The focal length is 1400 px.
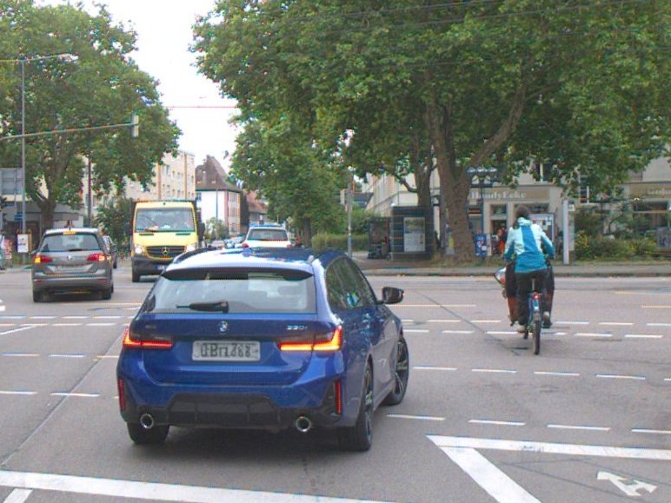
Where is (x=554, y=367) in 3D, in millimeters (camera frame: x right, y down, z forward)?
(2527, 1271, 16426)

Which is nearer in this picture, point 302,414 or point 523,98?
point 302,414

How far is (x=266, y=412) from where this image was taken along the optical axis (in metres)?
9.36

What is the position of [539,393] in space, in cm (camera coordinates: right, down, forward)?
(201, 133, 1406)

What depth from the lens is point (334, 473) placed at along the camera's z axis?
9438 mm

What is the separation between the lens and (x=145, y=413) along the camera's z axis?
9665mm

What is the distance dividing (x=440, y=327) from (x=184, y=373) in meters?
12.4

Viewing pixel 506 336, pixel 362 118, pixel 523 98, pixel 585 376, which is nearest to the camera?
pixel 585 376

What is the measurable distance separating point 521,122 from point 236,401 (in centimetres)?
5784

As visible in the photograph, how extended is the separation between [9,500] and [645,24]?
155 ft

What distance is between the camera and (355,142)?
7507cm

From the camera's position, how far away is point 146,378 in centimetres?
960

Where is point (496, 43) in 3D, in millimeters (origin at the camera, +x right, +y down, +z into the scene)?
(6122, -7576, 53640)

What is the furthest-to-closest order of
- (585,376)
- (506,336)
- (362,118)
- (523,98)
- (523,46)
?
(362,118) > (523,98) > (523,46) > (506,336) > (585,376)

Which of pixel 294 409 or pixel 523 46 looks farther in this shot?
pixel 523 46

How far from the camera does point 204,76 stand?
59943mm

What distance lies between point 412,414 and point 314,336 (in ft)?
10.4

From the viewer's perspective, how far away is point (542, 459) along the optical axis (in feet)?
33.0

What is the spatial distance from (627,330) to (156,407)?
1251 centimetres

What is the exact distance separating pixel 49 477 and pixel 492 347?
10.3 m

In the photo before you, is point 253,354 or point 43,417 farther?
point 43,417

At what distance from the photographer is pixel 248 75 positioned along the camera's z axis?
185 ft

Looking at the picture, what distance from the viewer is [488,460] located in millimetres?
9998
